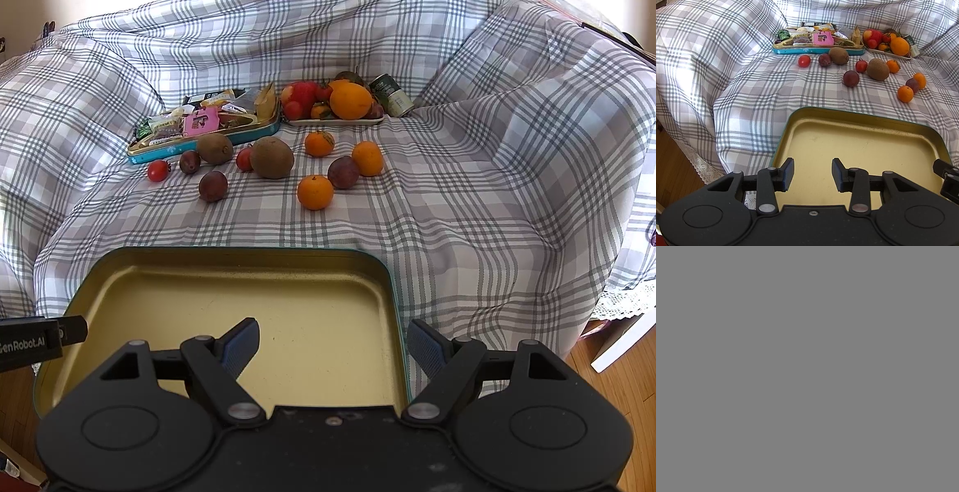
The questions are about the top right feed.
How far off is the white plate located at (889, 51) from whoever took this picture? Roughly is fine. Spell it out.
Four hundred fifty-six millimetres
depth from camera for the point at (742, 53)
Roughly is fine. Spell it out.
Four hundred thirty-five millimetres
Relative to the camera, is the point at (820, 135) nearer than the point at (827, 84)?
Yep
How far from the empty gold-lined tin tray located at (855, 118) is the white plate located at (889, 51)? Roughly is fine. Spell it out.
Three hundred fifty-seven millimetres
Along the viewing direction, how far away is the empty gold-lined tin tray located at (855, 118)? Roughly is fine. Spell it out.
Two hundred eighty millimetres
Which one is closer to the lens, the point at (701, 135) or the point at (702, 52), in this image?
The point at (702, 52)
